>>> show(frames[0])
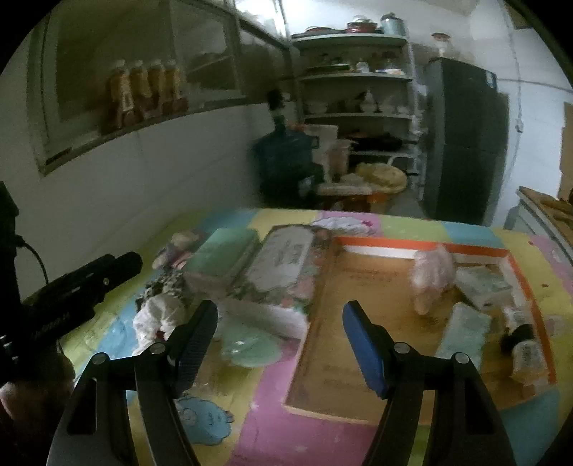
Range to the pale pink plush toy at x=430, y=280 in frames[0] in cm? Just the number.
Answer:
17.7
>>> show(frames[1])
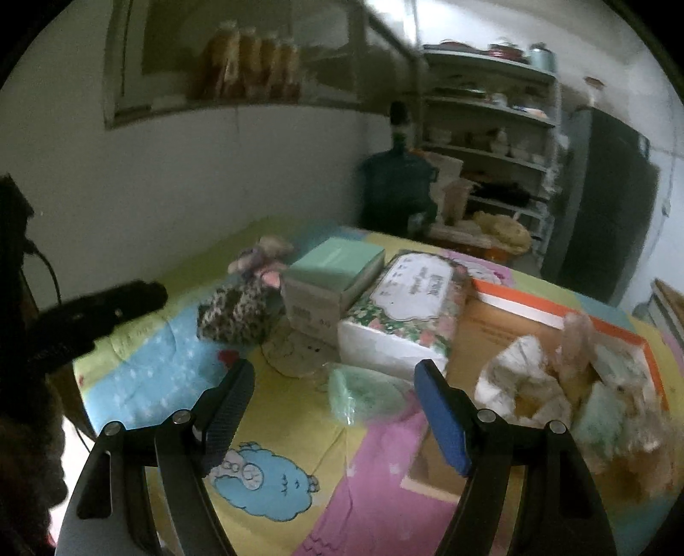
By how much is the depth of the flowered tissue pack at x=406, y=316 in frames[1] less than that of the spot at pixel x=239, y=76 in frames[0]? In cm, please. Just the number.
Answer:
73.0
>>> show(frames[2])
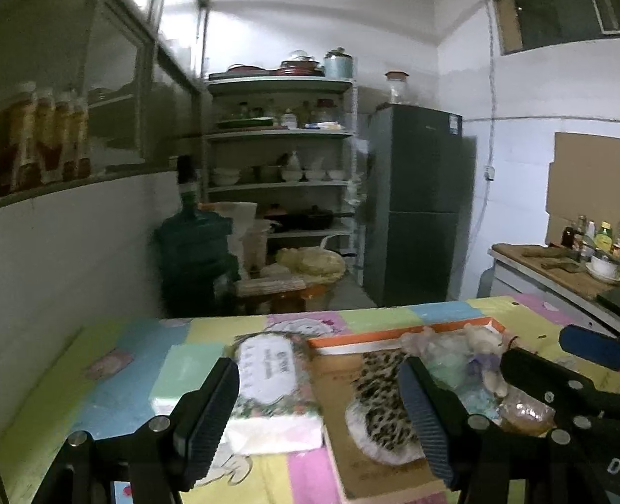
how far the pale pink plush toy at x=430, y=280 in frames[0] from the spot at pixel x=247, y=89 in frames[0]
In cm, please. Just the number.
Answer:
128.8
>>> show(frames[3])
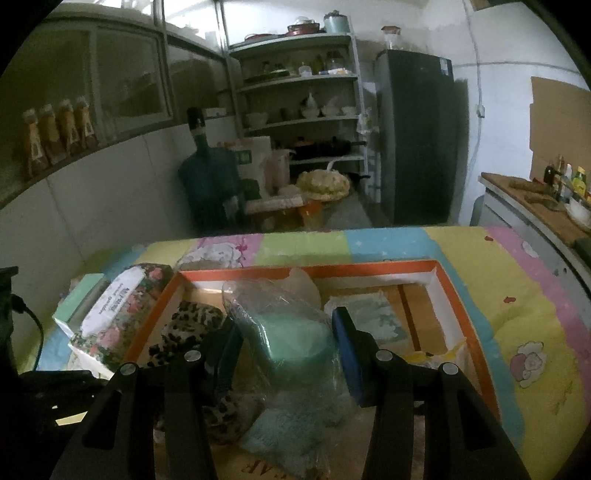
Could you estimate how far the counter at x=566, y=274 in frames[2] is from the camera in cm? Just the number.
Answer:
83.8
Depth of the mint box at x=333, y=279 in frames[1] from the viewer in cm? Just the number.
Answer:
21.6
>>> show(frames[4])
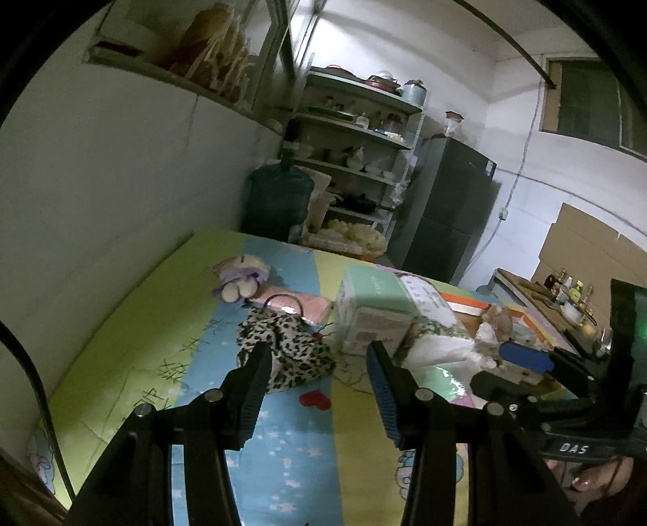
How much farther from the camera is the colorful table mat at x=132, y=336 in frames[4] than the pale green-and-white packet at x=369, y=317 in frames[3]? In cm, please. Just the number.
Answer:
3.4
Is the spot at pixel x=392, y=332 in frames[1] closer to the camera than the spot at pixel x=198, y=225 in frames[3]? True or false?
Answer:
true
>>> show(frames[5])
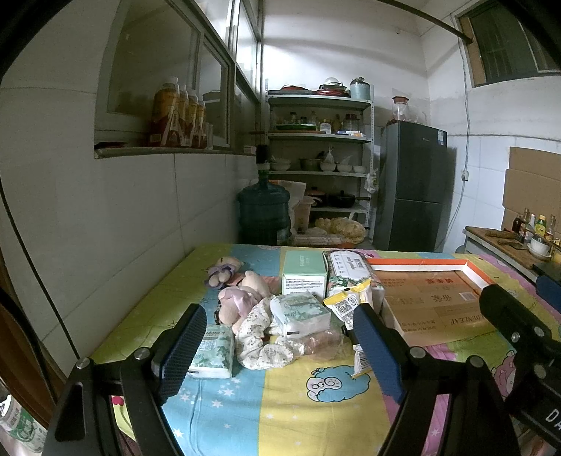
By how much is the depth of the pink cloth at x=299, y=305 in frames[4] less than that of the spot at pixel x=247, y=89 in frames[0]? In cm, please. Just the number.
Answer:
73.1
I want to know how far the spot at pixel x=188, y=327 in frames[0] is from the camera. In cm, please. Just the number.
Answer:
8.8
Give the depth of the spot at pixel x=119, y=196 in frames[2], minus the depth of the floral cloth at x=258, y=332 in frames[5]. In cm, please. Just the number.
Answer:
43.3
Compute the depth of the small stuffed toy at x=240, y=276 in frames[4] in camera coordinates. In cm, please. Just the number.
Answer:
27.4
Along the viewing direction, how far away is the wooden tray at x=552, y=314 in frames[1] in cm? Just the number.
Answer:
22.9
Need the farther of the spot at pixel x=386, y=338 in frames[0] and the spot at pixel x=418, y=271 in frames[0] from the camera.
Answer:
spot at pixel x=418, y=271 in frames[0]
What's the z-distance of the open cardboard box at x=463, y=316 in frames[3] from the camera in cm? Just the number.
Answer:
14.6
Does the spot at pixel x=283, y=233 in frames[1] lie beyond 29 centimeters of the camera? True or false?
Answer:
true
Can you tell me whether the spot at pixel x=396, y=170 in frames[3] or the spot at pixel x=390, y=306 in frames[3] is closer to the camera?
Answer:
spot at pixel x=390, y=306 in frames[3]
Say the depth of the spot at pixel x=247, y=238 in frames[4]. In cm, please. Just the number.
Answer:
45.8
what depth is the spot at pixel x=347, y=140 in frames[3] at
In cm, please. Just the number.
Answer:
173.2
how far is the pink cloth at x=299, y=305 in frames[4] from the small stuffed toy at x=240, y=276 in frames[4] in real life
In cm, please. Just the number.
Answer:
7.6
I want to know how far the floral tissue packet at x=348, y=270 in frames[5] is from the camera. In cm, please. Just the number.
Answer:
34.3
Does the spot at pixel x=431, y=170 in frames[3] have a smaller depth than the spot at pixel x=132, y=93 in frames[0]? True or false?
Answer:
false
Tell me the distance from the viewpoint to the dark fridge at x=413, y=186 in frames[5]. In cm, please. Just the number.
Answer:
180.5
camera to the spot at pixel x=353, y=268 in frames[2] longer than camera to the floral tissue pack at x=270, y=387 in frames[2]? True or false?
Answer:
true
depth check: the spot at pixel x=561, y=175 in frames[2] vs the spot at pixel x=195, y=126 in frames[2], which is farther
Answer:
spot at pixel x=195, y=126 in frames[2]
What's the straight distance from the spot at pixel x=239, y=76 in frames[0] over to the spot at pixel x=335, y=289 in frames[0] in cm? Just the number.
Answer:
119.8
